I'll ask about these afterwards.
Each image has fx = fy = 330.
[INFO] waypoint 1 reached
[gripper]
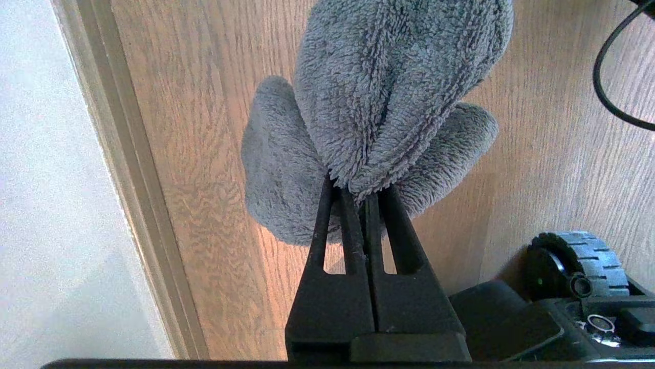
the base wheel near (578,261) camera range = 0.41 meters
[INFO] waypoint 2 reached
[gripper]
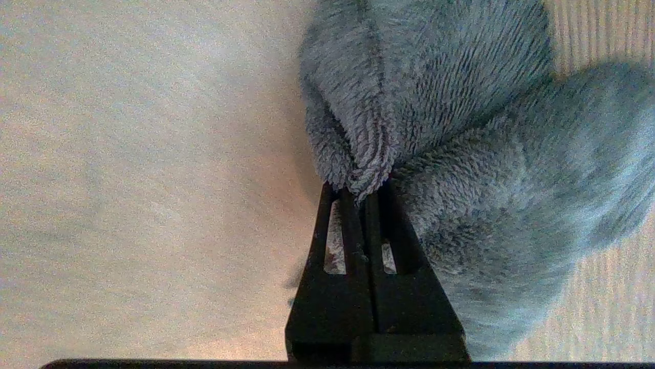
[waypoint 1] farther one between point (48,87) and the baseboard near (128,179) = the baseboard near (128,179)
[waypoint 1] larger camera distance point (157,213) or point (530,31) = point (157,213)
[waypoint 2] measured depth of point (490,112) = 0.16 meters
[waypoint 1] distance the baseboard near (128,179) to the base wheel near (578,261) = 0.58 meters
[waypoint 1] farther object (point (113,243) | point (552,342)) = point (113,243)
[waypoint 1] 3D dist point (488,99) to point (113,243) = 0.52 meters
